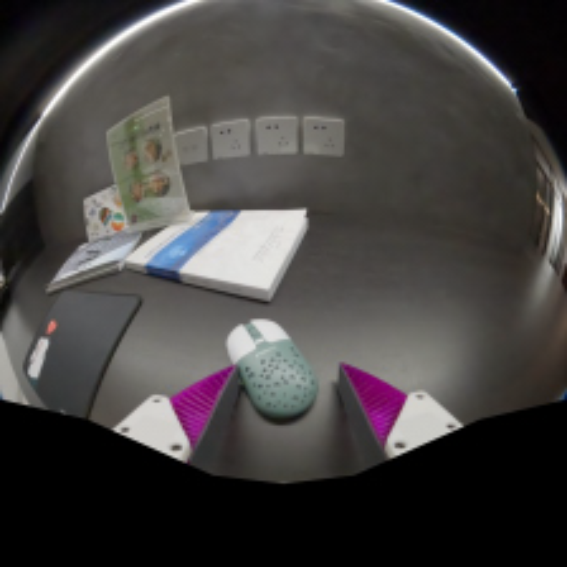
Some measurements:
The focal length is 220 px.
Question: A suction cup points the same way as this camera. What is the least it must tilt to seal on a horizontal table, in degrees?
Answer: 51

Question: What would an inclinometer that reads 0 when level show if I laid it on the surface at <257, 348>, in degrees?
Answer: 12

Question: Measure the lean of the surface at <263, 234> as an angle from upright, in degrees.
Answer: 86

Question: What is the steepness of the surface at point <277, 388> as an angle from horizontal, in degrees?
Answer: 31

